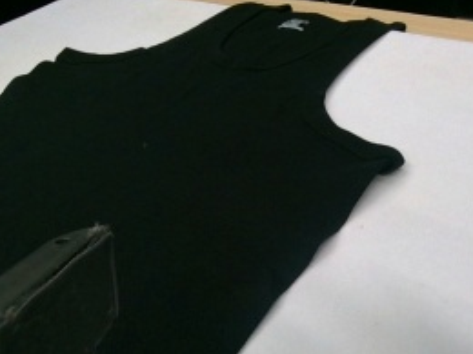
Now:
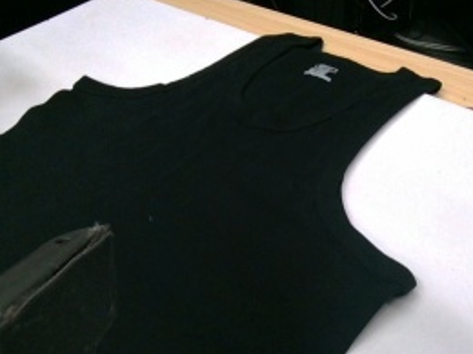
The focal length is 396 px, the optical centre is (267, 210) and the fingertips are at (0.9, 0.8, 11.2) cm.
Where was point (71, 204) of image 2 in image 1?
[64, 145]
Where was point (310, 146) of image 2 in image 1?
[290, 76]
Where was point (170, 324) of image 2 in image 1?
[173, 220]
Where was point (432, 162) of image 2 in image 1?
[406, 76]
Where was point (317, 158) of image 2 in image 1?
[298, 83]
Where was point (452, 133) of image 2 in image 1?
[421, 54]
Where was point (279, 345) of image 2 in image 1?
[281, 223]
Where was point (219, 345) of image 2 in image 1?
[223, 230]
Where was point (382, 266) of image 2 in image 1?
[370, 150]
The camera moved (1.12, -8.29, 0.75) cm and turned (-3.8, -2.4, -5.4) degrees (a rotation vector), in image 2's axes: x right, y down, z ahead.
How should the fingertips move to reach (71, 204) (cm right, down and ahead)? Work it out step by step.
Same point in image 1: (64, 145)
Lens distortion: small
With the camera's turn undone = (64, 145) rotated by (3.8, 2.4, 5.4) degrees = (90, 101)
Parallax in y = 101 - 204 = -103 px
Pixels from centre = 101 - 210 = -109 px
Depth = (focal length * move down - pixels from centre * move ahead) / parallax = (396 * (-8.29) - (-109) * 0.75) / (-103) = (-3282.84 - (-81.75)) / (-103) = -3201.09 / (-103) = 31.1 cm
Right of the camera = (x - centre x) * depth / focal length = (71 - 267) * 31.1 / 396 = -15.4 cm
Down from the camera = (y - centre y) * depth / focal length = (204 - 210) * 31.1 / 396 = -0.5 cm
Offset = (right, down, depth) - fingertips = (-15.4, -0.5, 31.1) - (0.9, 0.8, 11.2) = (-16.3, -1.3, 19.9) cm
Between the fingers? no
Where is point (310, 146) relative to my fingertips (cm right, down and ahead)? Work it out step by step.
Same point in image 1: (290, 76)
Lens distortion: small
With the camera's turn undone = (290, 76) rotated by (3.8, 2.4, 5.4) degrees = (322, 49)
Parallax in y = 49 - 146 = -97 px
Pixels from centre = 49 - 210 = -161 px
Depth = (focal length * move down - pixels from centre * move ahead) / parallax = (396 * (-8.29) - (-161) * 0.75) / (-97) = (-3282.84 - (-120.75)) / (-97) = -3162.09 / (-97) = 32.6 cm
Right of the camera = (x - centre x) * depth / focal length = (310 - 267) * 32.6 / 396 = 3.5 cm
Down from the camera = (y - centre y) * depth / focal length = (146 - 210) * 32.6 / 396 = -5.3 cm
Offset = (right, down, depth) - fingertips = (3.5, -5.3, 32.6) - (0.9, 0.8, 11.2) = (2.6, -6.1, 21.4) cm
Between the fingers? no
